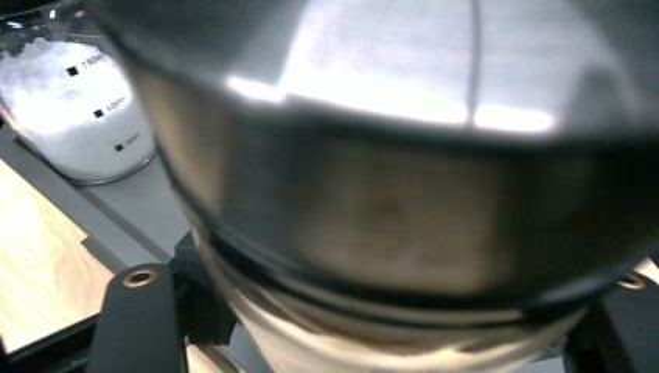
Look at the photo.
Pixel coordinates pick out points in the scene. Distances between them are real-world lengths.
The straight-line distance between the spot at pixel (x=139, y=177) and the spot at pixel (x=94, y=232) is 5.3 centimeters.
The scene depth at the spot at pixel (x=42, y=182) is 16.7 centimeters.
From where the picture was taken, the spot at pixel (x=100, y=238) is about 14.8 centimeters away.
